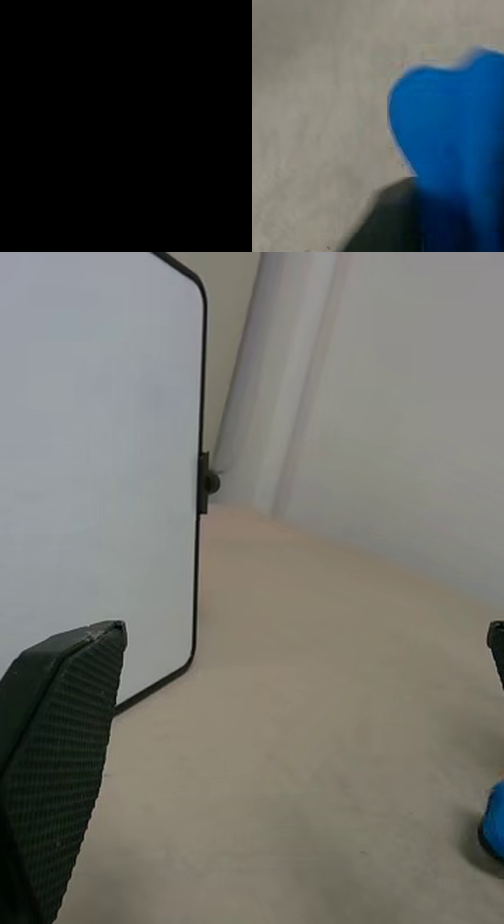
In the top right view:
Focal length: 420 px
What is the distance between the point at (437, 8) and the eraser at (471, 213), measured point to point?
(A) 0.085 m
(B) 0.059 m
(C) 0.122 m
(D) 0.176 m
(A)
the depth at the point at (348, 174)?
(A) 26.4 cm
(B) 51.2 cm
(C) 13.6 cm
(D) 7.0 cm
(C)
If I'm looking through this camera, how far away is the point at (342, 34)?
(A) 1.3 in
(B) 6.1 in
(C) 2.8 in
(B)
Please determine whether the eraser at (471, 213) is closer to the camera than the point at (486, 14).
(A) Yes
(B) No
(A)
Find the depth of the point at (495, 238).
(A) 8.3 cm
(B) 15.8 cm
(A)
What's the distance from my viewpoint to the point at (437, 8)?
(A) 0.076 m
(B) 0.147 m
(B)
